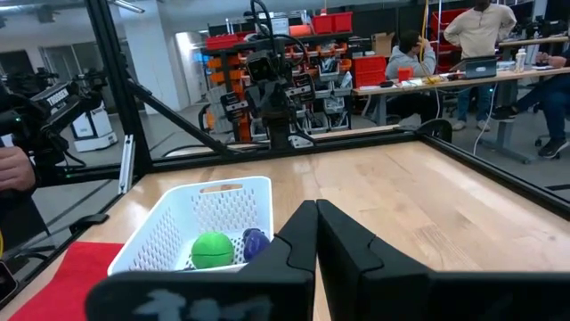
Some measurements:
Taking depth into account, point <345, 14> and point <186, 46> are 10.0 ft apart.
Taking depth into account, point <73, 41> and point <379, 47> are 12.0 ft apart.
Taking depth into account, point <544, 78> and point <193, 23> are 13.0 ft apart.
